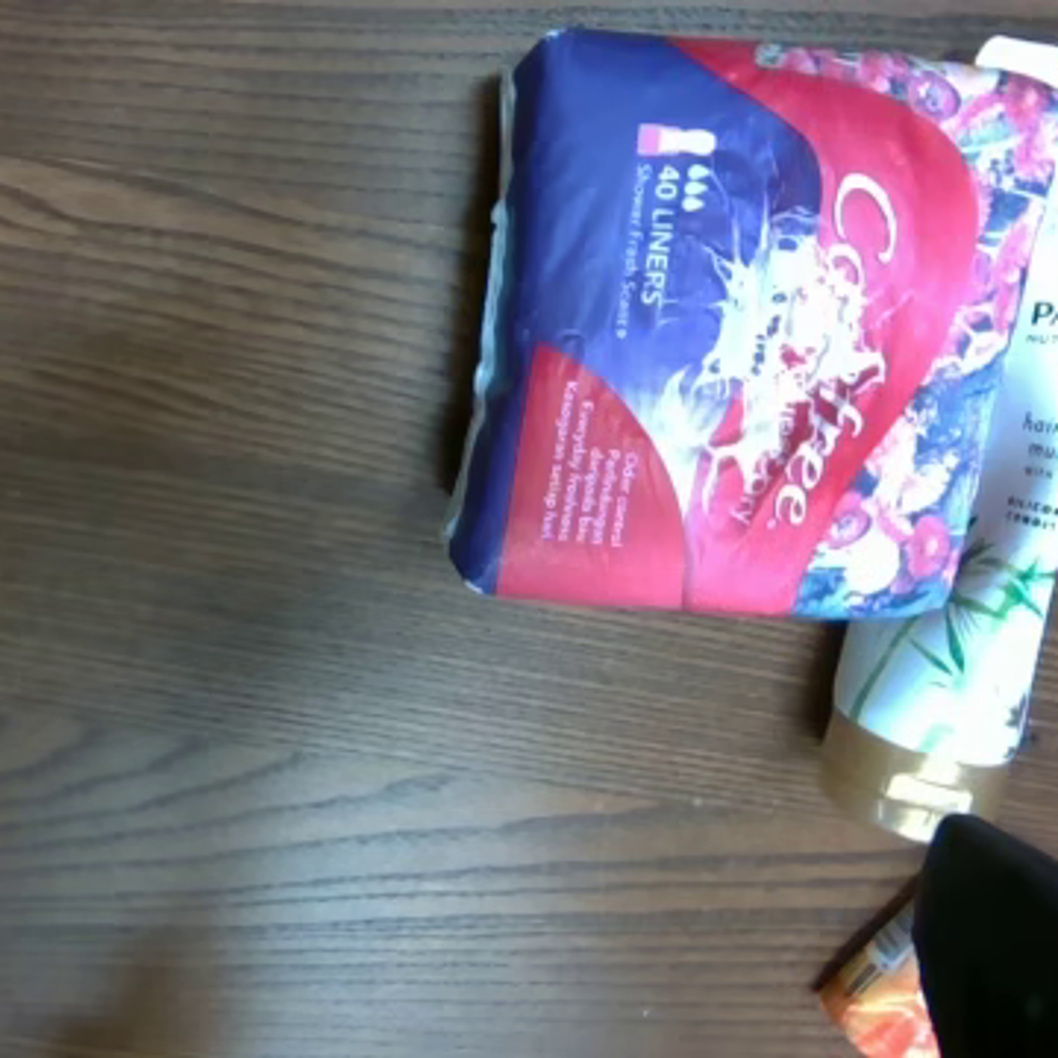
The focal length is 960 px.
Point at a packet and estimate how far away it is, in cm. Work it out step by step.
Pixel: (771, 207)
Opposite edges: (489, 298), (996, 362)
Size in the image = √((996 − 489)² + (362 − 298)²) = 511 px
Real size ≈ 11.8 cm
Depth = focal length × real size / size in the image = 960 × 11.8 / 511 = 22.2 cm
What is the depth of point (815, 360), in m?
0.22
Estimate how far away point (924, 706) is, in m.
0.26
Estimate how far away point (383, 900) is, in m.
0.32
